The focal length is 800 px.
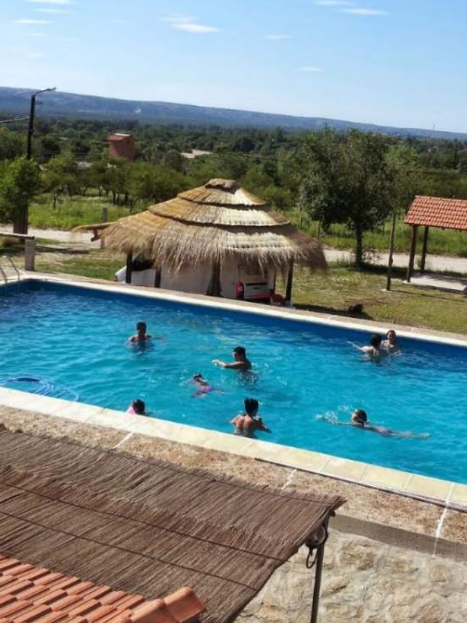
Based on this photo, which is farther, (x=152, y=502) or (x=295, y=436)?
(x=295, y=436)

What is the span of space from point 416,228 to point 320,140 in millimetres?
4615

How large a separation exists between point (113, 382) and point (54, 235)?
18.7 metres

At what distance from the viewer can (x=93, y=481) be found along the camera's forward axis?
549 cm

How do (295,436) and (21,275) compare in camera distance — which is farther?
(21,275)

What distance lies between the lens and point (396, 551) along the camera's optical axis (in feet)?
24.1

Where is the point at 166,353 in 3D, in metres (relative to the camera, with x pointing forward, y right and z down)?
(14.85, -1.25, 0.77)

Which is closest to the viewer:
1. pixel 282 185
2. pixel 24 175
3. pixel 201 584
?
pixel 201 584

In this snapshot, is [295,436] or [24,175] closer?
[295,436]

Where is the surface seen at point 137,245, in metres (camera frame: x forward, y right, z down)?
(18.72, -2.25, -1.56)

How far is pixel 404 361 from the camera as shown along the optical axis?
14.8 m

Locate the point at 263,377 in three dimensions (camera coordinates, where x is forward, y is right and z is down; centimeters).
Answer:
(1408, 53, 115)

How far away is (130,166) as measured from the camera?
1832 inches

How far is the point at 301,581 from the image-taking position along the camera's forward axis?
6927 millimetres

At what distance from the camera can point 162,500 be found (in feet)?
17.3

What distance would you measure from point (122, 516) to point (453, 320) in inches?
578

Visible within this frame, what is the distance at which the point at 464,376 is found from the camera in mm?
14560

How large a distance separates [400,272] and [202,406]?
47.4 feet

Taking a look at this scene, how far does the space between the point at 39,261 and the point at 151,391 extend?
10.6 meters

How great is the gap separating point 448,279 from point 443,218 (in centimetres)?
223

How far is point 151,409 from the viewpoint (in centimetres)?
1270

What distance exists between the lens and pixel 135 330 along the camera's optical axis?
1604 centimetres

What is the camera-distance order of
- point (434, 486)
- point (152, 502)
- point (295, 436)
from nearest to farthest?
point (152, 502)
point (434, 486)
point (295, 436)
